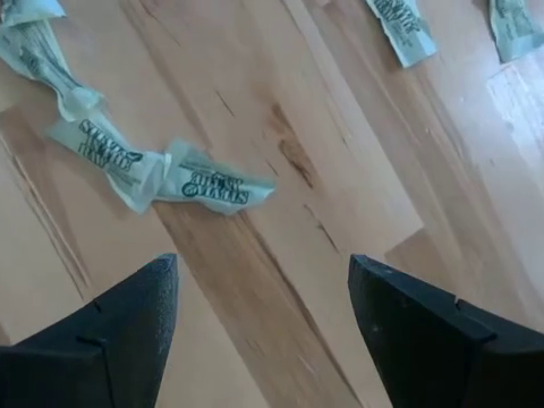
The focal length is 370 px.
Operator: Would pushing the green-and-white packet seen at (520, 37) to the left, as seen from the camera, move it toward the green packet seen at (203, 181)?
Robot: yes
Operator: Which side of the green-and-white packet seen at (520, 37), left or right in the camera view, faces away from the green packet seen at (203, 181)?
Robot: right
